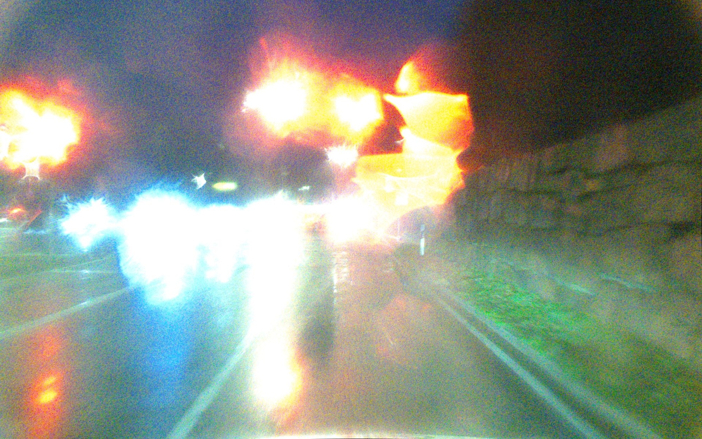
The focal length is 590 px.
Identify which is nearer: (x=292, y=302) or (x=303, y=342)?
(x=303, y=342)

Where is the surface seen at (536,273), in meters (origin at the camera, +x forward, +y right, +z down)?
(9.80, 2.99, 0.91)

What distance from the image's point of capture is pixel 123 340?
6938 millimetres

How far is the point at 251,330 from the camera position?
759 cm

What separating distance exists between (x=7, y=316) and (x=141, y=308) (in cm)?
176

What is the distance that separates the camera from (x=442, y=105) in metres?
32.3

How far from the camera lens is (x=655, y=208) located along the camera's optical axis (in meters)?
6.43

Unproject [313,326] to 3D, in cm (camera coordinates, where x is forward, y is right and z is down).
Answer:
(791, -58, 141)

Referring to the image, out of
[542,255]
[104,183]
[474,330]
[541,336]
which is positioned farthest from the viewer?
[104,183]

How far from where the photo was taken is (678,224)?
19.5 ft

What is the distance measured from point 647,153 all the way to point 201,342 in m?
5.47

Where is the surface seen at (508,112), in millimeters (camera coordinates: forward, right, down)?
(23661, 6079, -3959)

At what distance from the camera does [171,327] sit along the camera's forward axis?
7.61 m

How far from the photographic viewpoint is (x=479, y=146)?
32.8 meters

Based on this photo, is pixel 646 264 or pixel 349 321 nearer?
pixel 646 264

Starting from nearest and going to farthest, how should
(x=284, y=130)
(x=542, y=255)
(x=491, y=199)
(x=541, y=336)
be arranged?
1. (x=541, y=336)
2. (x=542, y=255)
3. (x=491, y=199)
4. (x=284, y=130)

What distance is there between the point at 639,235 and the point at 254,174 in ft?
109

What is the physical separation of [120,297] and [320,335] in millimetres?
4660

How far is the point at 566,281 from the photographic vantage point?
8684 mm

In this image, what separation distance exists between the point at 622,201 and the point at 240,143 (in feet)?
108

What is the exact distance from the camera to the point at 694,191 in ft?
18.6

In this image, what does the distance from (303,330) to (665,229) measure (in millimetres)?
4415

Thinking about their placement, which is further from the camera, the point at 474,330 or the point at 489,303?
the point at 489,303
